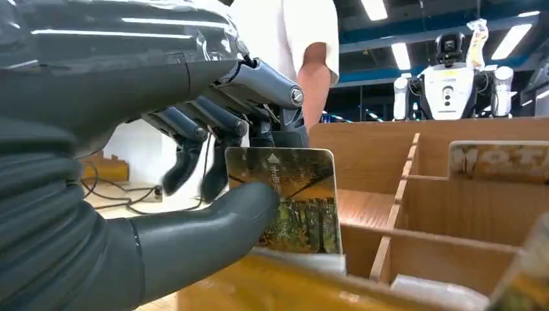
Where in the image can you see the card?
(300, 201)

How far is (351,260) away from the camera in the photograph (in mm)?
137
